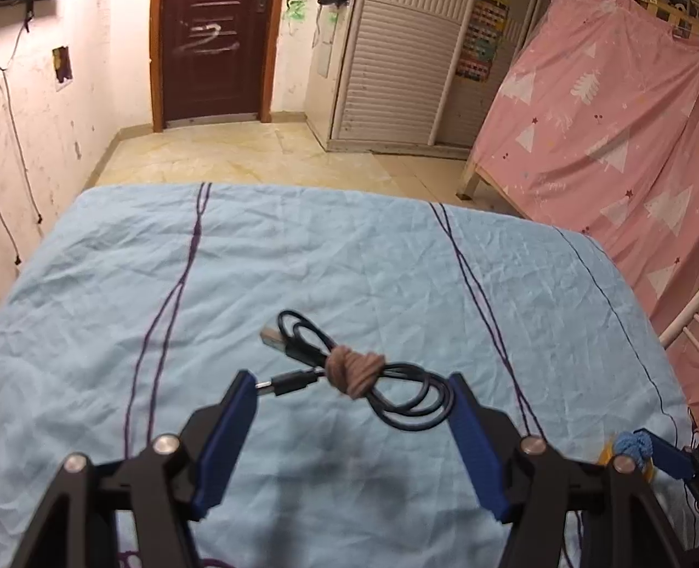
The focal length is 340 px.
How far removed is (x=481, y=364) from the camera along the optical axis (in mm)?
188

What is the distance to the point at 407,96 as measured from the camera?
191.9 centimetres

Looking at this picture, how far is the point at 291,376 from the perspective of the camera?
0.122 m

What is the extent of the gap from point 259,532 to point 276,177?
180.8 centimetres

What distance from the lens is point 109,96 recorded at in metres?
1.592

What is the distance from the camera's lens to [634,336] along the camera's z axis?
237 millimetres

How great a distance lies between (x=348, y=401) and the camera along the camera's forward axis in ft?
0.520

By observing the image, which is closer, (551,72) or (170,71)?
(551,72)

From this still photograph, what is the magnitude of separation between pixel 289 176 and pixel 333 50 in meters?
0.856

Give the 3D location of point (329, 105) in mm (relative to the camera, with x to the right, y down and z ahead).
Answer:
(-120, -1101, 1879)

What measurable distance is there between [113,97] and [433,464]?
105.57 inches

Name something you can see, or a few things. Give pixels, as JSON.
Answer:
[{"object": "brown knotted band", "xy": [356, 371]}, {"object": "coiled black USB cable", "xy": [399, 391]}, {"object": "pink curtain", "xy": [646, 133]}]

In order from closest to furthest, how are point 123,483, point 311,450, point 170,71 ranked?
point 123,483 < point 311,450 < point 170,71

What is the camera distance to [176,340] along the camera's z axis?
16.2 centimetres

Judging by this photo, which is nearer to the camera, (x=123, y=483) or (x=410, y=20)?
(x=123, y=483)

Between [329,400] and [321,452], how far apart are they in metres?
0.027

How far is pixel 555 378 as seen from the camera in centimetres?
19.0

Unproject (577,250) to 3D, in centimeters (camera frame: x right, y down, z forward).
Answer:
(25.3, -4.0, 31.4)
